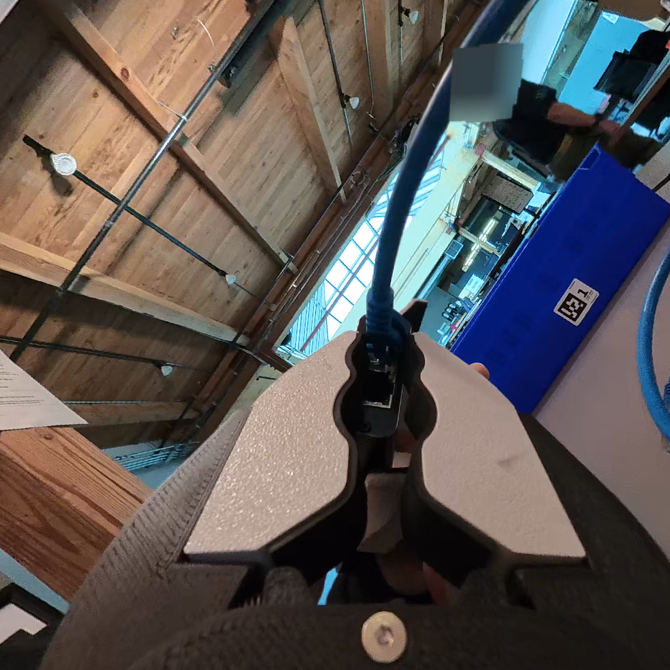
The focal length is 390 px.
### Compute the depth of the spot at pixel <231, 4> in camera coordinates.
3.14 meters

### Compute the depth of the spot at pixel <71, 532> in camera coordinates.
0.77 meters

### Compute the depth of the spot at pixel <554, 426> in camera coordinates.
0.30 meters

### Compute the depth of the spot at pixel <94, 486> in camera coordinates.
0.84 meters

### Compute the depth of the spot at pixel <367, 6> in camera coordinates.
4.27 meters

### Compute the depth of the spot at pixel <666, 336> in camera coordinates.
0.22 meters

